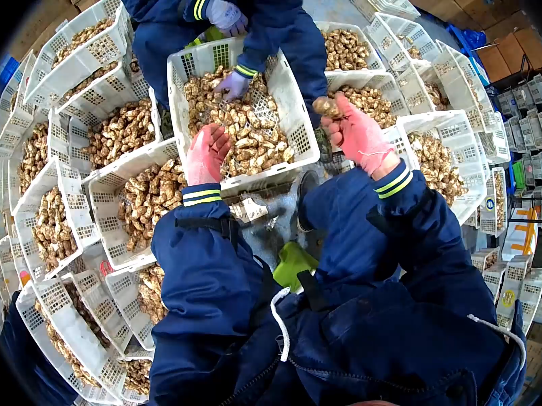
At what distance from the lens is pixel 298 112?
21.91 inches

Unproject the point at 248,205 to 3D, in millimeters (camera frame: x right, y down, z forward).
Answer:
(-89, 11, 820)

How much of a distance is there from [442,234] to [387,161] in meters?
0.151

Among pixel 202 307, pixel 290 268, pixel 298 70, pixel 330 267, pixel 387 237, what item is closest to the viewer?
pixel 202 307

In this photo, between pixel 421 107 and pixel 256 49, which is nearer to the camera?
pixel 256 49

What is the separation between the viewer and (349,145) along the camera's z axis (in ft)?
1.068

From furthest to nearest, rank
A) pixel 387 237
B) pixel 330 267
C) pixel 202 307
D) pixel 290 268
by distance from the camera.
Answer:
pixel 290 268 > pixel 330 267 > pixel 387 237 > pixel 202 307

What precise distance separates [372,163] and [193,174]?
11.24 inches

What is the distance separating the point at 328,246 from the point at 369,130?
0.309 metres

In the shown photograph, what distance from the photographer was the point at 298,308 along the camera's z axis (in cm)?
38.5

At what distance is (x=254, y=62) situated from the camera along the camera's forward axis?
0.501 m

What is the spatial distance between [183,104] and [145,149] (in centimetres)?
20.6

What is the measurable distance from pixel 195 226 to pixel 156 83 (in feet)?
1.961

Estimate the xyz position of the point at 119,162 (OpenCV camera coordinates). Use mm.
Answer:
(-544, -143, 588)

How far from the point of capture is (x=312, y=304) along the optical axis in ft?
1.088

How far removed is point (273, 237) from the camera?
84.2cm

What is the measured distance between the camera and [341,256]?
445 mm

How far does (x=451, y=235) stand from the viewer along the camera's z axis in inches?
9.31

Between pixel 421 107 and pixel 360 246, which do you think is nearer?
pixel 360 246

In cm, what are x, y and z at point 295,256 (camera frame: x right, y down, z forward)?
(8.7, 19.1, 72.6)

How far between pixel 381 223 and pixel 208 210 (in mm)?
300

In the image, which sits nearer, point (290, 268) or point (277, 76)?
point (277, 76)

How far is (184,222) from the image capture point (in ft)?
0.999
